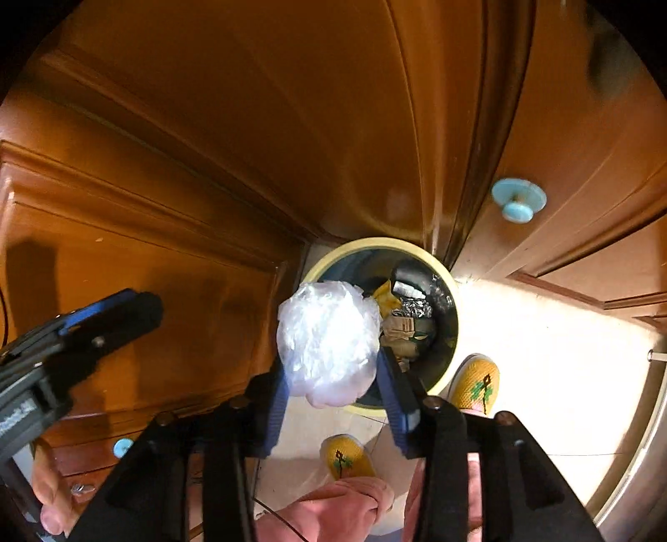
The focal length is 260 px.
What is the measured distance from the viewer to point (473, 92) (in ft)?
0.22

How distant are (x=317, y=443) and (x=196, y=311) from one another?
401 mm

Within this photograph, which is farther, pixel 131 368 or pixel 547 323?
pixel 547 323

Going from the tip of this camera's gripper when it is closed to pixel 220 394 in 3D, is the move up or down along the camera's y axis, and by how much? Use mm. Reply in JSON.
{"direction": "down", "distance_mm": 156}

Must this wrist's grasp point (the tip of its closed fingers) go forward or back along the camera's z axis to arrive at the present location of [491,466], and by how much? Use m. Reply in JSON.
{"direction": "back", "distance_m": 0.077}

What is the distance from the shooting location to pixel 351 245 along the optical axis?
31.1cm

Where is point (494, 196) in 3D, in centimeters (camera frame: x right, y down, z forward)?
(9.2, -5.1, 11.9)

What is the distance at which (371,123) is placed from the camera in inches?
4.40

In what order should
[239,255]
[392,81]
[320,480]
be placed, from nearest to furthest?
[392,81], [239,255], [320,480]

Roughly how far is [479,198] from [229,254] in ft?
1.05

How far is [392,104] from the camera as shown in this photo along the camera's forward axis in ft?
0.30

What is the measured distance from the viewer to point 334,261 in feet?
1.06

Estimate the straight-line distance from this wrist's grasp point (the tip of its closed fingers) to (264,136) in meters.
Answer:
0.15

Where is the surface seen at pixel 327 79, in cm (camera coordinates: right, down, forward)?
(-0.3, -9.1, 8.5)

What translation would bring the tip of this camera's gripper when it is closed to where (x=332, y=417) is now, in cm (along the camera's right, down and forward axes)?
(-0.4, 24.7, 37.1)

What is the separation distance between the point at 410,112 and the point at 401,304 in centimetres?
33.7

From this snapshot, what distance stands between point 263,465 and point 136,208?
645 mm

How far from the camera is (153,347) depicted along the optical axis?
0.836 feet

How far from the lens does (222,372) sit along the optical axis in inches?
15.51

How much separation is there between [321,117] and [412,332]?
355mm

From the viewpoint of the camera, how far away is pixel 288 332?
11.9cm

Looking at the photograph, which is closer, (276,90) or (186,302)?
(276,90)

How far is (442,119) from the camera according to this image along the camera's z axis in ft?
0.30

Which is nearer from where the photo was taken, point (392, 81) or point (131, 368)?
point (392, 81)

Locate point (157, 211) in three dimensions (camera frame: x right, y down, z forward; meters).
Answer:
(-0.187, -0.079, 0.216)

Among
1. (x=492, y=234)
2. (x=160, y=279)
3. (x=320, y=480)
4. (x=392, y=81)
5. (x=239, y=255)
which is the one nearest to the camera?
(x=392, y=81)

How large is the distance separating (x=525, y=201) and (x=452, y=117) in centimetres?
5.8
